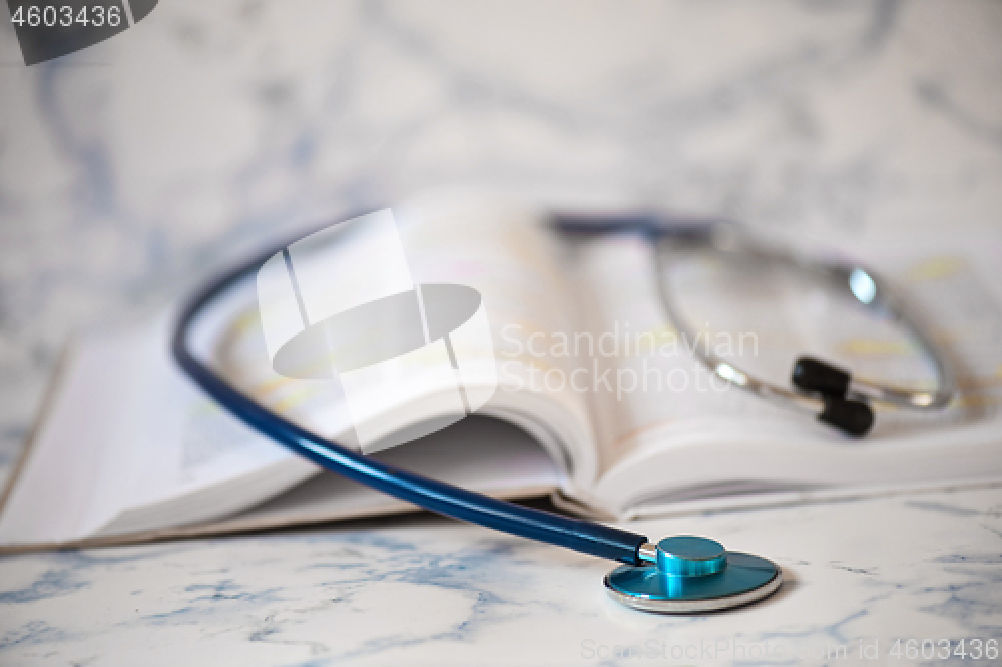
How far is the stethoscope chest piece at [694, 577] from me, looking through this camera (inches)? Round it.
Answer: The z-distance from the camera to the stethoscope chest piece at [694, 577] is 14 inches.
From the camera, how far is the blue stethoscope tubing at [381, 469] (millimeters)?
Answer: The distance between the lens and the blue stethoscope tubing at [381, 469] is 403 millimeters.
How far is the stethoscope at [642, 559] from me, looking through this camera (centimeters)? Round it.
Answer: In camera coordinates, the stethoscope at [642, 559] has a depth of 37 centimeters.
